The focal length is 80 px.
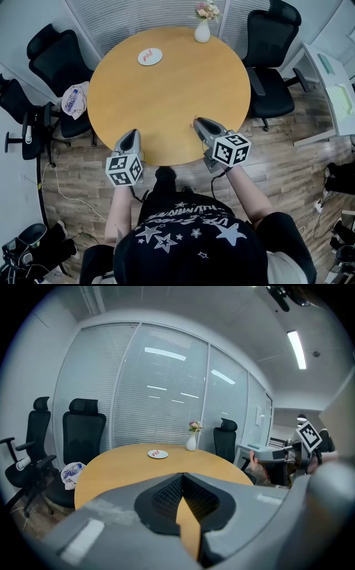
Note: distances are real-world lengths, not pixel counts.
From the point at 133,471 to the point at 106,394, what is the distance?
872 mm

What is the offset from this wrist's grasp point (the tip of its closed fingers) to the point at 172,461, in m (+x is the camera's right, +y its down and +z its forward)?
(-0.053, 0.172, 0.444)

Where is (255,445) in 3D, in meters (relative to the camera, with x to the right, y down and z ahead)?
(1.492, 0.319, 1.262)

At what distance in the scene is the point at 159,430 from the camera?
957 mm

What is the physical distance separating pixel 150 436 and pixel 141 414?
267mm

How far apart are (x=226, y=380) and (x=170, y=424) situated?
3.810 feet

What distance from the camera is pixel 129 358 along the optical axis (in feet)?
2.356

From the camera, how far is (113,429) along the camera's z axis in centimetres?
79.8

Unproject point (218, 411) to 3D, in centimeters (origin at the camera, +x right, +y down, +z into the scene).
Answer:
(58.3, -26.5, 115.3)

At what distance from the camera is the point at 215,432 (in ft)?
3.192

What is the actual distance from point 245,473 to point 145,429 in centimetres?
146.2

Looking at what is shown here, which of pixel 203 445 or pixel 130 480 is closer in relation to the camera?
pixel 130 480

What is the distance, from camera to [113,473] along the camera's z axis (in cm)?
31.3

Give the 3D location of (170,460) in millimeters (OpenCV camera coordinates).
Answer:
(-58, 221, 574)

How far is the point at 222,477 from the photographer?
0.409m

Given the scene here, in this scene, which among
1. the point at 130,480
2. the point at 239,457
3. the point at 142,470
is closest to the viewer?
the point at 130,480

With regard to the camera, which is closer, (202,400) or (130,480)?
(130,480)

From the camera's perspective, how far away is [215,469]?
49.8 cm

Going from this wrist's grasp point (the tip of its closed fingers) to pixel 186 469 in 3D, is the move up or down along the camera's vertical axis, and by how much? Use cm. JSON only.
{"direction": "down", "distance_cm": 19.3}

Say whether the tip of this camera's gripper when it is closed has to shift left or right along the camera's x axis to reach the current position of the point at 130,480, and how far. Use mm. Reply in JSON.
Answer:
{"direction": "left", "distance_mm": 224}

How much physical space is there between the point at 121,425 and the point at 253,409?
2421mm

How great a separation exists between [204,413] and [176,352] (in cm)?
90.2

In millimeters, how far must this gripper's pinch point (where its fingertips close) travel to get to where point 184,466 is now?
442

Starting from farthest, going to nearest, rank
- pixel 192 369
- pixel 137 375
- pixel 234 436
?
pixel 234 436 → pixel 192 369 → pixel 137 375

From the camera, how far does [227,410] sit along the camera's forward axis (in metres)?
1.213

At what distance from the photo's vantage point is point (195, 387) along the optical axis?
1.010 m

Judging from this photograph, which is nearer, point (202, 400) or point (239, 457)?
point (202, 400)
